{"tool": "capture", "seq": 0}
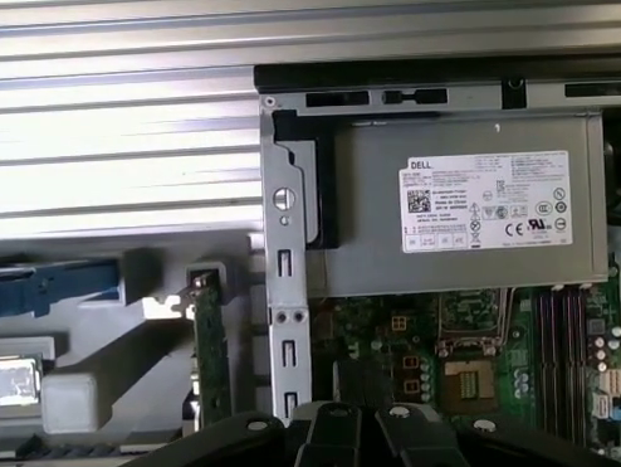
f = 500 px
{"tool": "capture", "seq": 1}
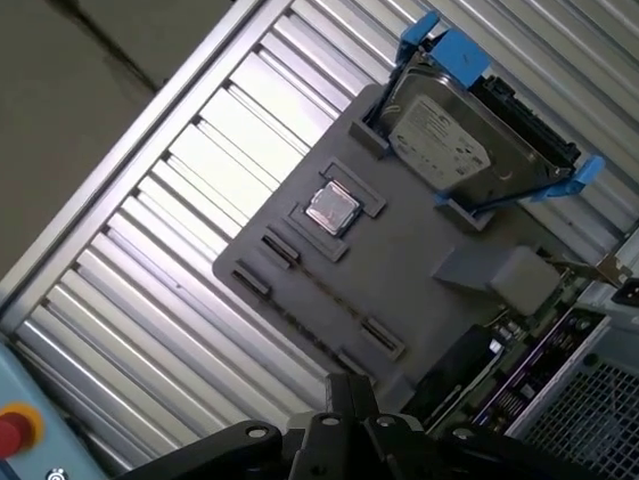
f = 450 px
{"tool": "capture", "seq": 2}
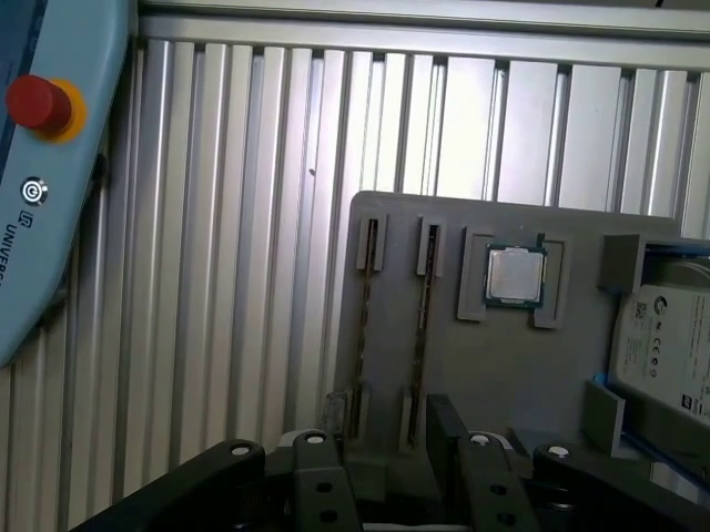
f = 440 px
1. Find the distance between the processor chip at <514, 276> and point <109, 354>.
27.5cm
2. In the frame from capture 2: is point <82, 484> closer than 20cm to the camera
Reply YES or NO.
NO
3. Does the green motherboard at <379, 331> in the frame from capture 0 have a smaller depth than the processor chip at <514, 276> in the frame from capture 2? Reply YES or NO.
NO
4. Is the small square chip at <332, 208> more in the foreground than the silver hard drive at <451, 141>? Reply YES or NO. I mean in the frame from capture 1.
NO
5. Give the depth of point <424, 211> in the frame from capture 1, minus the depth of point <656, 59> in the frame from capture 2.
10.0cm
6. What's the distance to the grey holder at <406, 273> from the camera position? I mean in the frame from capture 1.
37.0cm
